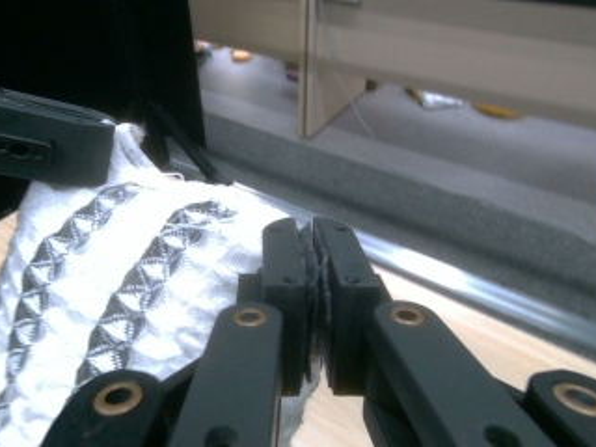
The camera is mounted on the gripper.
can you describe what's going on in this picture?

a dark robot gripper reaches in from the bottom with its fingers close together, next to a white cloth with dark patterned stripes on a light wood surface. behind it there's a metal rail, a grey partition and a pale shelf with some small blurry items under it.

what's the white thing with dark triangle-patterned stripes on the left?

it's a piece of patterned cloth.

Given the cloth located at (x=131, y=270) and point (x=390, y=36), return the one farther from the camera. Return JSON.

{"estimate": "point (x=390, y=36)"}

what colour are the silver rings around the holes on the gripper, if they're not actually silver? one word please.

gold

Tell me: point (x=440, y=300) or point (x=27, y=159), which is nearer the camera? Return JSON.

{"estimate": "point (x=27, y=159)"}

